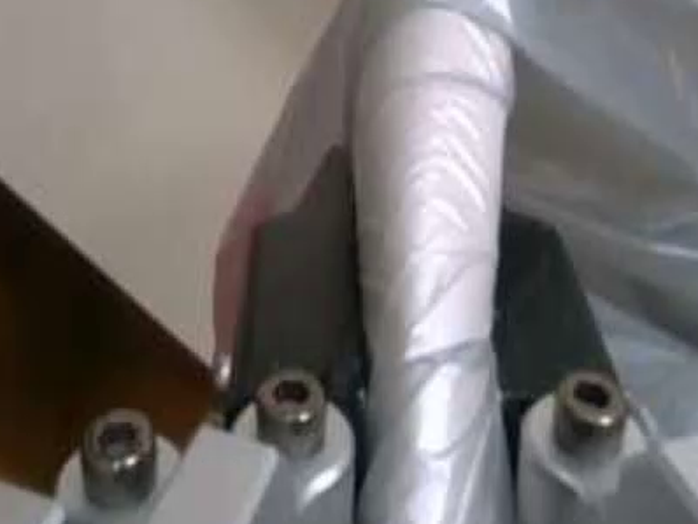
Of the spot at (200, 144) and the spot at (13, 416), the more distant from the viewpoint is the spot at (13, 416).
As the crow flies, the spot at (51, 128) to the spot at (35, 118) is 6 mm.
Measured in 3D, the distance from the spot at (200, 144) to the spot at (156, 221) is 30 mm.
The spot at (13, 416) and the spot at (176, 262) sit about 264 mm from each other.
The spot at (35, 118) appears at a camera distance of 279 mm.
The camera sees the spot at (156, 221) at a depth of 300 mm.
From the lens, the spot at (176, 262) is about 309 mm away.
